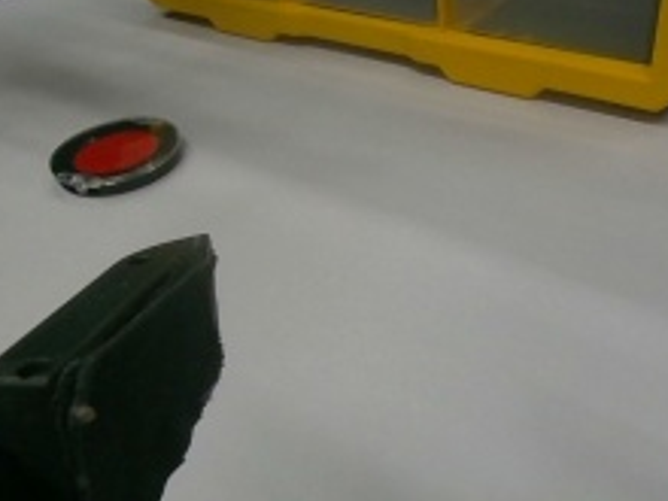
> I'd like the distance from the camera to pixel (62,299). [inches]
Looks like 11 inches.
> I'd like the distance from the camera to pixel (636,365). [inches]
Looks like 8 inches.
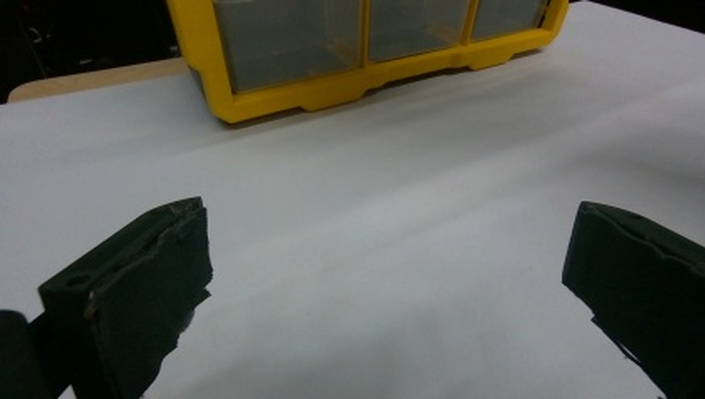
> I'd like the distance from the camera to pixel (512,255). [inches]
Looks like 8 inches.
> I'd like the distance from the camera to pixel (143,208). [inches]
Looks like 9 inches.
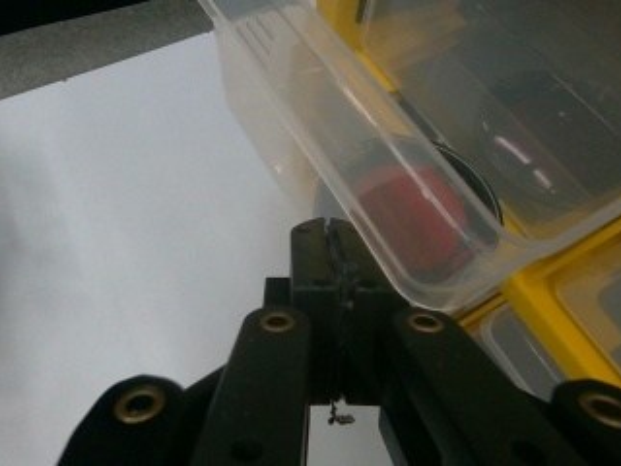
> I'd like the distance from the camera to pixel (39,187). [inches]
Looks like 11 inches.
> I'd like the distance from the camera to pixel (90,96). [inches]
Looks like 12 inches.
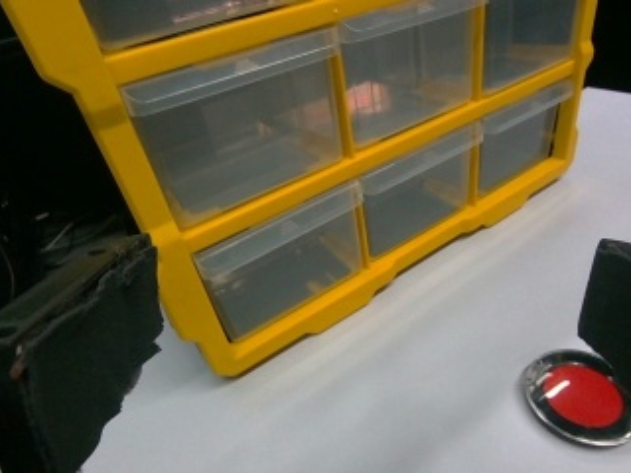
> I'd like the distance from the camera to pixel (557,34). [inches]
Looks like 13 inches.
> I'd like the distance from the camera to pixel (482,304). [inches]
Looks like 12 inches.
